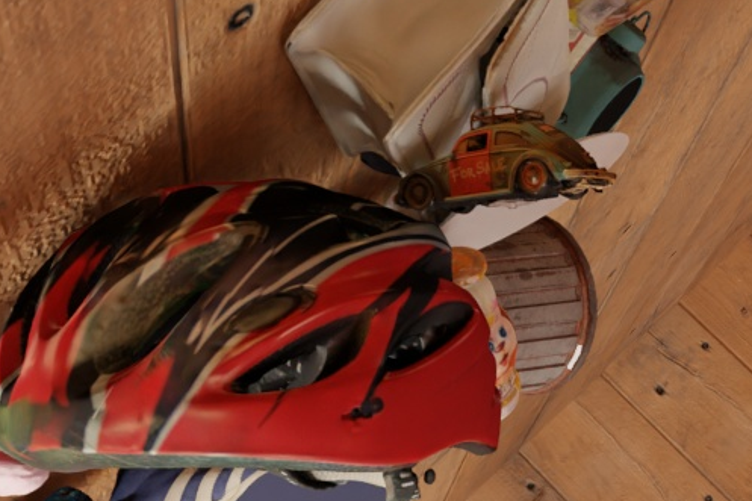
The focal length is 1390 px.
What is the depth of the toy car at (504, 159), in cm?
66.9
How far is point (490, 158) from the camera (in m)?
0.928
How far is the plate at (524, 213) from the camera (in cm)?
79.6
